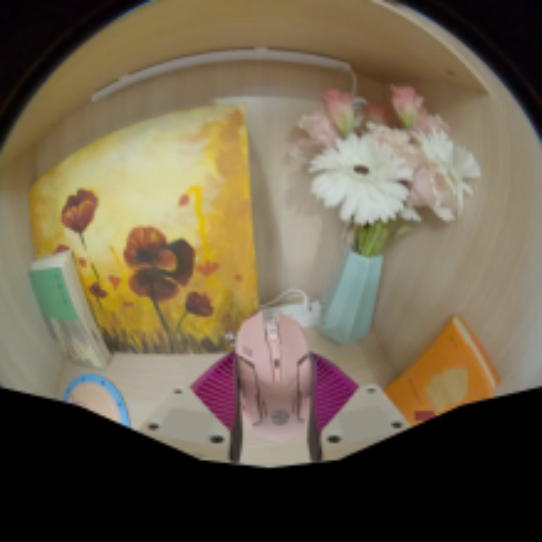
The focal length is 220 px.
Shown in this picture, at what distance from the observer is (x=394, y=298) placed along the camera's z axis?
13.43 inches

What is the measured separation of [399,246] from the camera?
31.7 centimetres

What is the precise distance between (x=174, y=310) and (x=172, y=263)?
8.2 cm

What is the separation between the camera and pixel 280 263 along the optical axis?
421mm

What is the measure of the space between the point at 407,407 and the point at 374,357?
143mm

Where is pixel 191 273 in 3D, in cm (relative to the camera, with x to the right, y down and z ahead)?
(-11.5, 0.3, 30.2)

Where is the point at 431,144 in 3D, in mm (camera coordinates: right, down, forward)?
(185, -145, 159)

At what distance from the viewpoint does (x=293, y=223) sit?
1.242 ft

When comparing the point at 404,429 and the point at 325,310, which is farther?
the point at 325,310

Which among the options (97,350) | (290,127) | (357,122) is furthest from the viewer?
(97,350)

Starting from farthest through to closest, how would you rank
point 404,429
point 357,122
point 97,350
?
point 97,350, point 357,122, point 404,429

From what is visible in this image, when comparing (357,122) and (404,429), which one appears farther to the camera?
(357,122)

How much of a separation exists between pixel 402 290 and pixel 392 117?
0.273m

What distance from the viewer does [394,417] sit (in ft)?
0.218

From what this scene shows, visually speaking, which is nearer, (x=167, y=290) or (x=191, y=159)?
(x=191, y=159)

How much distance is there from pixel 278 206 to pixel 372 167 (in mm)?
189

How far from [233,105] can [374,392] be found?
31.8cm

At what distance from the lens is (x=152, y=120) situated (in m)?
0.201

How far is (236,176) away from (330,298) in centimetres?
23.6

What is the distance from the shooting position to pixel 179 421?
0.230 ft

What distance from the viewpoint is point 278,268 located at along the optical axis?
1.395 feet

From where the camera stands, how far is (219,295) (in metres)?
0.322

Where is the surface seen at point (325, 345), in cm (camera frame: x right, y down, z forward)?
(10.6, 14.4, 39.6)
